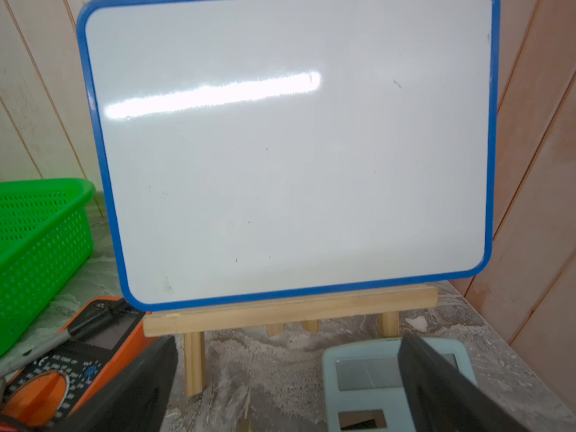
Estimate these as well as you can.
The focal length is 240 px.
> Which object has the greater depth, point column 78, row 157 or point column 341, row 147?
Point column 78, row 157.
> Find the distance between point column 435, row 412 and the camera. (in m)
Around 0.079 metres.
> Next, the distance between point column 487, row 58 and point column 124, row 51. (in m)
Around 0.261 metres.
> Tell me the distance between the camera and point column 487, row 58. (in m)
Around 0.173 metres.
> Depth estimate for point column 336, row 350, please. (in m)
Around 0.202 metres.
> I need the actual distance from point column 336, row 350 to point column 435, row 412, not the on-screen one. (in m)
Around 0.131 metres.
